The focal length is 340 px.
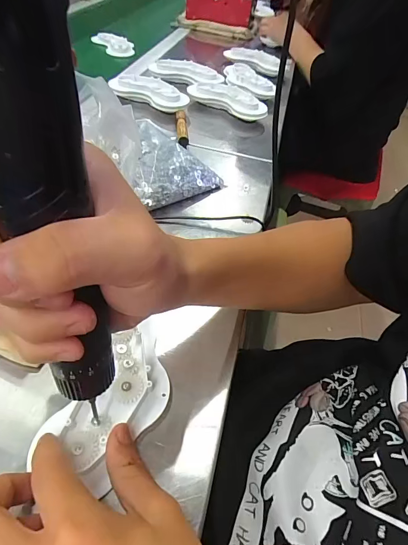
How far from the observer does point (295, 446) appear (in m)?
0.272

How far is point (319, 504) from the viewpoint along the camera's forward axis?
0.815 feet

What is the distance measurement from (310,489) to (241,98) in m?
0.584

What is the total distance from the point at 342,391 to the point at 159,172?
1.015 feet

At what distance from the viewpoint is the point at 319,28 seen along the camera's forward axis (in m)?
0.840

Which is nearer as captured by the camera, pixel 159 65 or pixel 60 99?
pixel 60 99

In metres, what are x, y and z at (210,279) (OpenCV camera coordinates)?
(0.004, 0.004, 0.216)

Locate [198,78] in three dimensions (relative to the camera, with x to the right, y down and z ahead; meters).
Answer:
(-0.011, -0.376, 0.663)

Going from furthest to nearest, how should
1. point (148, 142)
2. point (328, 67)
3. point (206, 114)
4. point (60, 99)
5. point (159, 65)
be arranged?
1. point (328, 67)
2. point (159, 65)
3. point (206, 114)
4. point (148, 142)
5. point (60, 99)

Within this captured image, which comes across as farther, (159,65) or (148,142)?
(159,65)

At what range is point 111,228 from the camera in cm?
13.6

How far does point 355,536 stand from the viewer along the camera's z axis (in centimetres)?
21.7

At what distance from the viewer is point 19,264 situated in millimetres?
118

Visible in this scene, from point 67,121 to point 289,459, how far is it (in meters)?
0.271

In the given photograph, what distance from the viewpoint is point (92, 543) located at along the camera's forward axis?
0.145 m

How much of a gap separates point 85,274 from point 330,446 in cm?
25.0

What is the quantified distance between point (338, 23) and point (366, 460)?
0.870m

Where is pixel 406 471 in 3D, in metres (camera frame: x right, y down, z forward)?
(0.132, 0.129, 0.222)

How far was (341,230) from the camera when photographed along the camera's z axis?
1.073 ft

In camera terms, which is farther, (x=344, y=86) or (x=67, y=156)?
(x=344, y=86)

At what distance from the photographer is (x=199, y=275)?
0.203 metres

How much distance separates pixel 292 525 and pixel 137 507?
0.120 m

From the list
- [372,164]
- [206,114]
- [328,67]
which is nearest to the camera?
[206,114]
